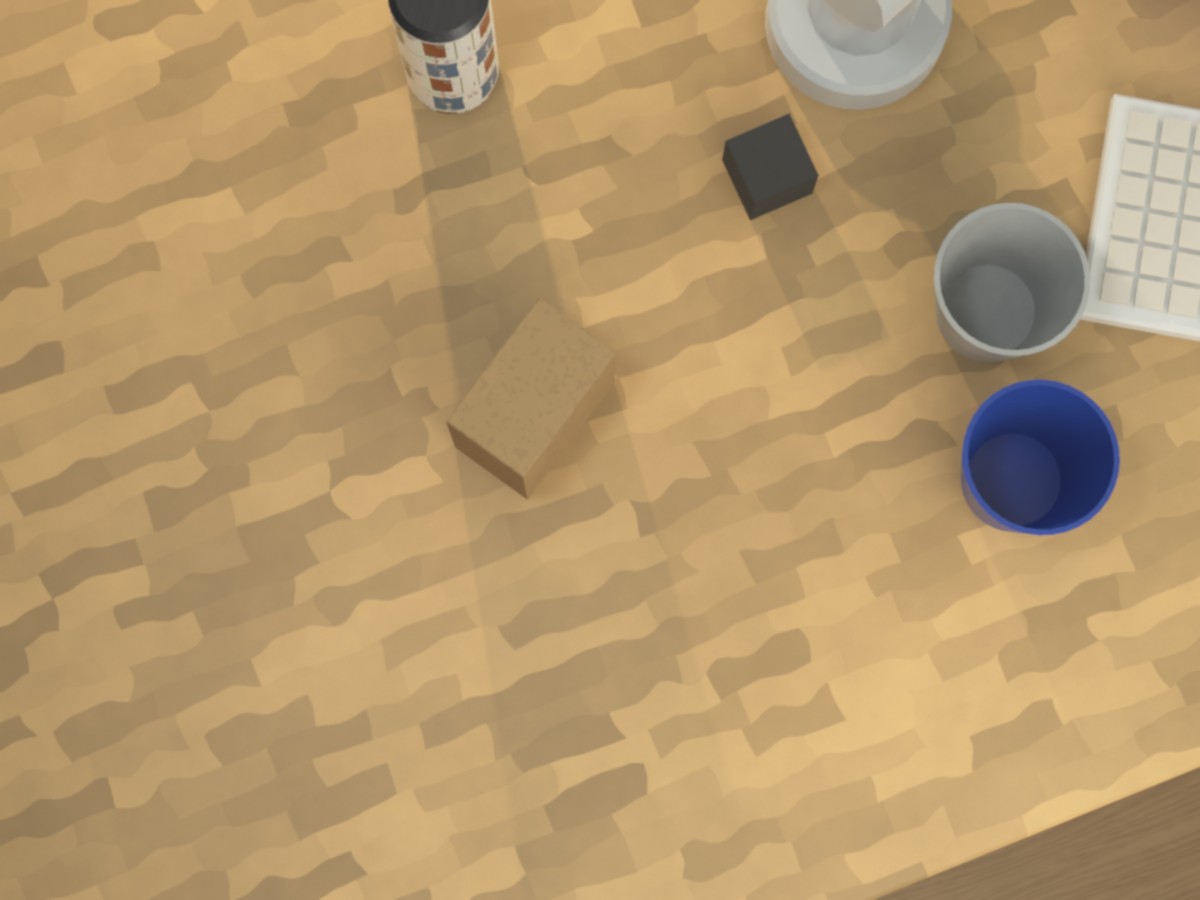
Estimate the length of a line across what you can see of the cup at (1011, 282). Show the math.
True span: about 8.4 cm
Edge pixels: (934, 282), (1089, 282)
Span in pixels = 1089 - 934 = 155 px
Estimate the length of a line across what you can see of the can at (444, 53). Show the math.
True span: about 5.2 cm
Edge pixels: (402, 59), (496, 47)
Span in pixels = sqrt((496 - 402)^2 + (59 - 47)^2) = 95 px
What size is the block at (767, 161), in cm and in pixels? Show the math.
True span: about 4.6 cm
Edge pixels: (753, 129), (786, 204)
Span in pixels = sqrt((786 - 753)^2 + (204 - 129)^2) = 82 px
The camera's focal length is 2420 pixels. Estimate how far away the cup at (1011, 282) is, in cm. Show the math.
Depth = focal length * true span / span in pixels = 2420 * 8.4 / 155 = 131.1 cm
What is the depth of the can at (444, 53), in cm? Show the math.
Depth = focal length * true span / span in pixels = 2420 * 5.2 / 95 = 132.5 cm
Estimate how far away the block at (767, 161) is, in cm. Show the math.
Depth = focal length * true span / span in pixels = 2420 * 4.6 / 82 = 135.8 cm
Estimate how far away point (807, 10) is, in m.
1.353
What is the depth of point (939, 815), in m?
1.319
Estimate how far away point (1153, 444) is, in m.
1.351
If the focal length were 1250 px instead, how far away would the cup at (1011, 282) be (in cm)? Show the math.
Depth = focal length * true span / span in pixels = 1250 * 8.4 / 155 = 67.7 cm
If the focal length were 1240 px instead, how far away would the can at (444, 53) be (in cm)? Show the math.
Depth = focal length * true span / span in pixels = 1240 * 5.2 / 95 = 67.9 cm
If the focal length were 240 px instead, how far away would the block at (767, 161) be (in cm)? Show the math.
Depth = focal length * true span / span in pixels = 240 * 4.6 / 82 = 13.5 cm
